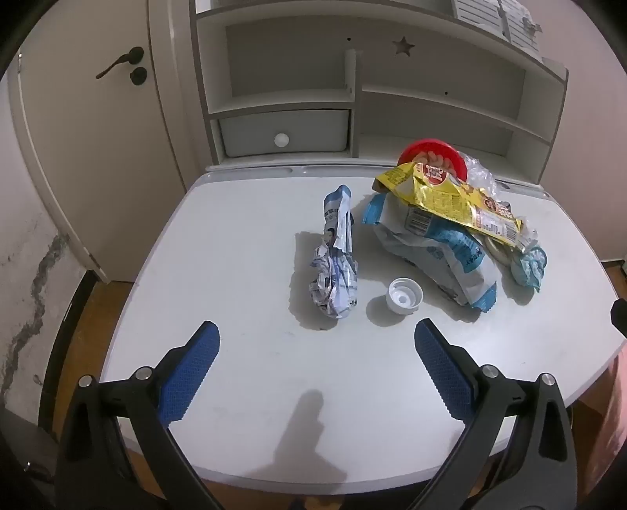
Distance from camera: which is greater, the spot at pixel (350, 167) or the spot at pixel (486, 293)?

The spot at pixel (350, 167) lies farther out.

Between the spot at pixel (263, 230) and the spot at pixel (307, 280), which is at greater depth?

The spot at pixel (263, 230), I'd say.

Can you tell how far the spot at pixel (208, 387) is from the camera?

It's roughly 0.152 m from the lens.

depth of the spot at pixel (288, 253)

About 0.244 m.

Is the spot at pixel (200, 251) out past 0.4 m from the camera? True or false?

False.

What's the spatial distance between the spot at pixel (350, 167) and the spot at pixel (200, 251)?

Estimated: 0.263 m.

